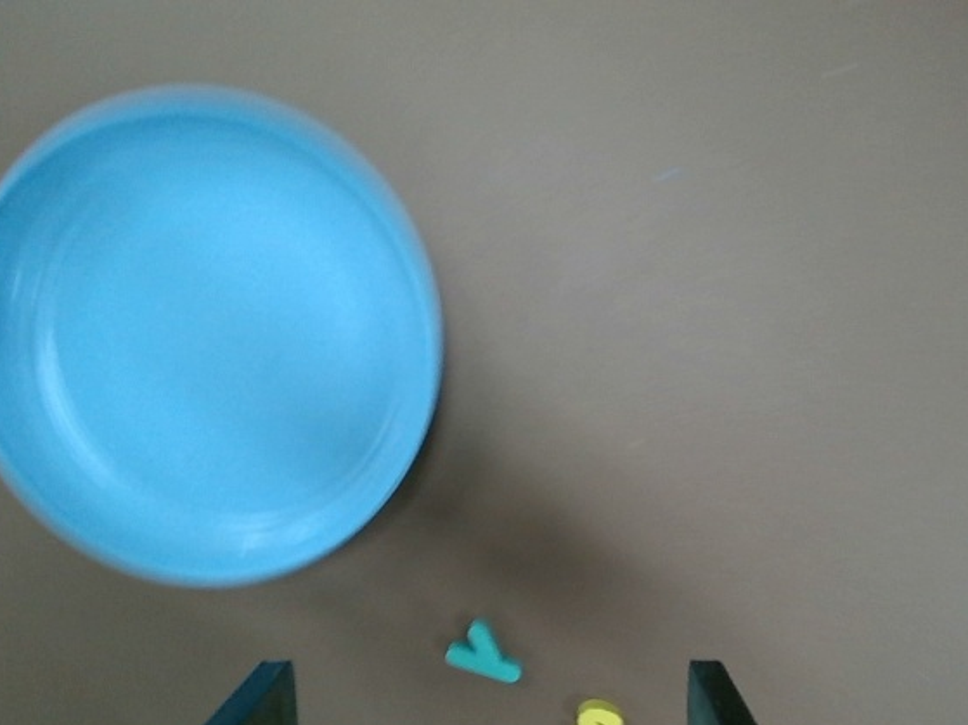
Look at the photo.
[request] Before grasping the blue plate @ (x=208, y=315), does the gripper need to go left? Yes or no?
[reply] Yes
[request] which way in the cam pic up or down so the jaws face the blue plate @ (x=208, y=315)
[reply] up
[request] Quick check: fingertips to the blue plate @ (x=208, y=315), along the approach axis, how far, in m? Just the number.
[reply] 0.136
